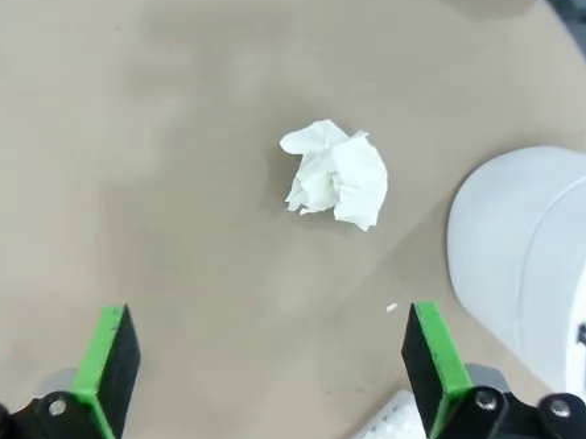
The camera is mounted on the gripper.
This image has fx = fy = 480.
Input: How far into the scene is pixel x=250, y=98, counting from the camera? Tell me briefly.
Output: The estimated depth of pixel x=250, y=98 from the camera is 27.3 centimetres.
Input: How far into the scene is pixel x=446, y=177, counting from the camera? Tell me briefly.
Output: The estimated depth of pixel x=446, y=177 from the camera is 30.8 centimetres.
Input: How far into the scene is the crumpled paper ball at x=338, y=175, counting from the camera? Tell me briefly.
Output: The estimated depth of the crumpled paper ball at x=338, y=175 from the camera is 26.9 centimetres.
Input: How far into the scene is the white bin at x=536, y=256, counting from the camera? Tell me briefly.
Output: The estimated depth of the white bin at x=536, y=256 from the camera is 22.3 centimetres.
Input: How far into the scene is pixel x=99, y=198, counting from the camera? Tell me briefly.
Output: The estimated depth of pixel x=99, y=198 from the camera is 27.4 centimetres.
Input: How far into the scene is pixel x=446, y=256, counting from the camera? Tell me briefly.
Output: The estimated depth of pixel x=446, y=256 from the camera is 32.5 centimetres.
